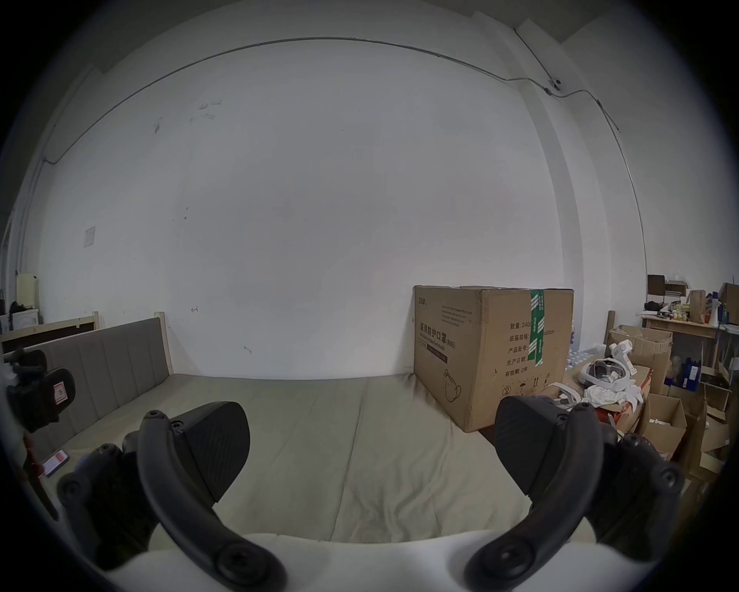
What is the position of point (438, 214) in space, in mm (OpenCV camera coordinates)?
(402, -475, 1194)

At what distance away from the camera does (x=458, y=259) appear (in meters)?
1.229

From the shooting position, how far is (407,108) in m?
1.127

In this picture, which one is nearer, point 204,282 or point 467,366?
point 467,366

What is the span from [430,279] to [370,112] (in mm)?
1135

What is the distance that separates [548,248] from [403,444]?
5.639 ft

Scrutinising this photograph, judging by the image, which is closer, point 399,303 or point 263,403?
point 263,403

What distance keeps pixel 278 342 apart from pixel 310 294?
317 mm

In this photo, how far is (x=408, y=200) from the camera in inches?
45.87

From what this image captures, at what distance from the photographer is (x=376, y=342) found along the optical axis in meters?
1.187

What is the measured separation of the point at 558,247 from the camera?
4.476 ft

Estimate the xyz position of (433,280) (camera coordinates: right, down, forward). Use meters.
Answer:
(0.361, -0.086, 1.214)

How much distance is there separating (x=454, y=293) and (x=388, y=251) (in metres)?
0.504

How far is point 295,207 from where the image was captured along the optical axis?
1.078 m

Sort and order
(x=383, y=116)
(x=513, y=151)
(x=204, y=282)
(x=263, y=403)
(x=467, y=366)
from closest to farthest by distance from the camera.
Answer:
1. (x=467, y=366)
2. (x=263, y=403)
3. (x=204, y=282)
4. (x=383, y=116)
5. (x=513, y=151)

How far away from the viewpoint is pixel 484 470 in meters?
0.427

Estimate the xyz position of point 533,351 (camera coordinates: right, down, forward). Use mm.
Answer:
(589, 198, 637)

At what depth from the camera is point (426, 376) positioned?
3.367 ft

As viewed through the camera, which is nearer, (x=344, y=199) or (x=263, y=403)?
(x=263, y=403)

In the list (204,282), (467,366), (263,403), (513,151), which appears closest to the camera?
(467,366)

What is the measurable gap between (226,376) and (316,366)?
21.94 inches

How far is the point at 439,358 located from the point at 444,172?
1.086 m

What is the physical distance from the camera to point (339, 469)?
480 millimetres
